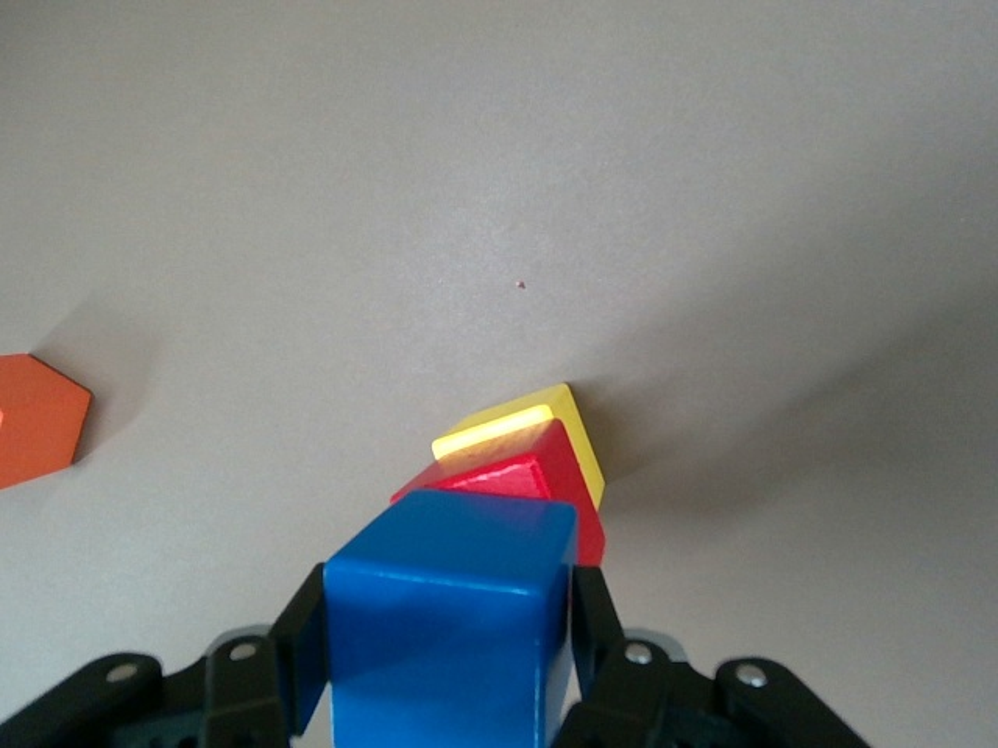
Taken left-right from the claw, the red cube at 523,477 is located 1.7 centimetres right.
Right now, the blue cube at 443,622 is 3.7 centimetres from the gripper tips.
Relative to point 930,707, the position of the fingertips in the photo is higher.
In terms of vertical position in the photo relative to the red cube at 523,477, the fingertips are further down.
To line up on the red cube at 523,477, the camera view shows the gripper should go up.
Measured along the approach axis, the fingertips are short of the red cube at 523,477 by 1.4 centimetres.
